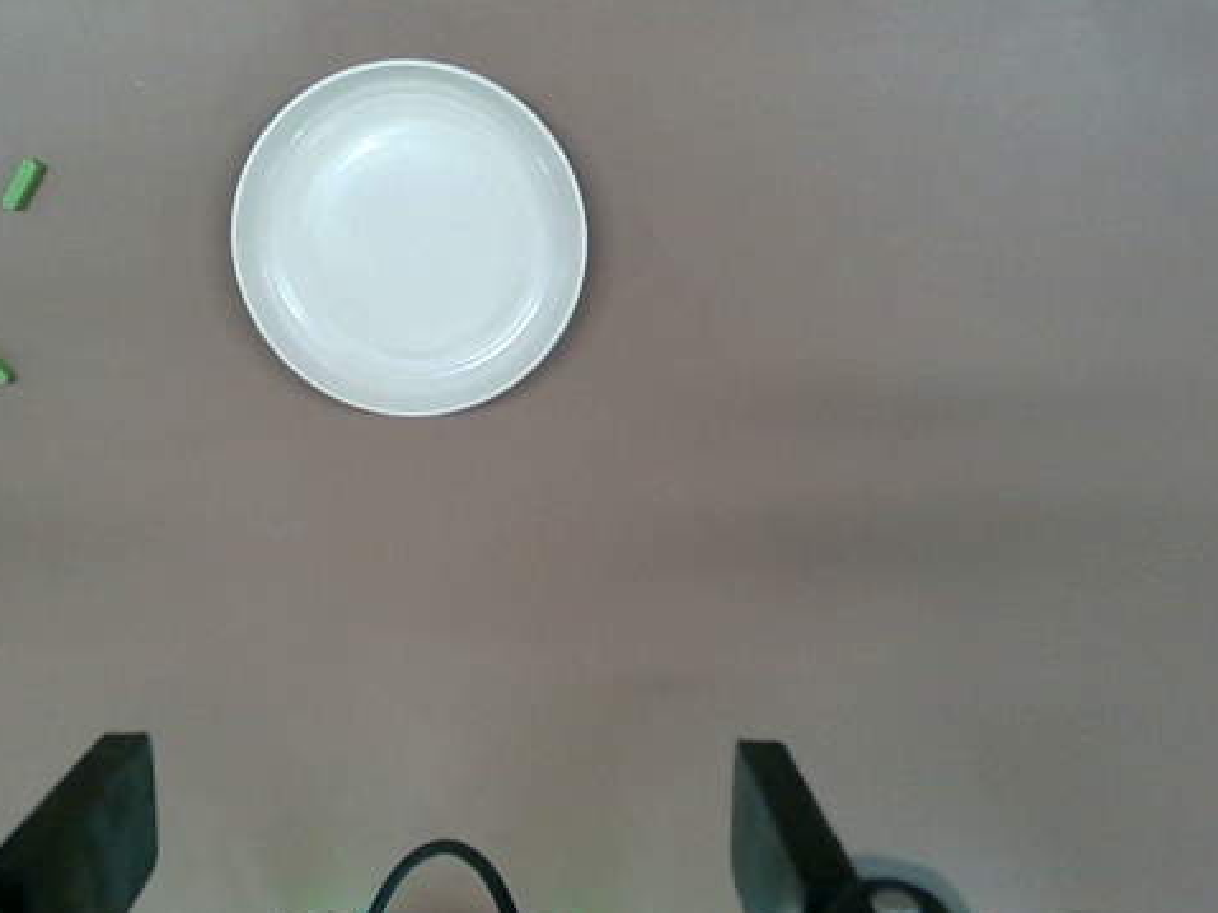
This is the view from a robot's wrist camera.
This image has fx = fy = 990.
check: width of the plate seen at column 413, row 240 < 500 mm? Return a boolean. True
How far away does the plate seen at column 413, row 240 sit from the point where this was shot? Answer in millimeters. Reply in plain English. The range from the camera to the plate seen at column 413, row 240 is 572 mm.
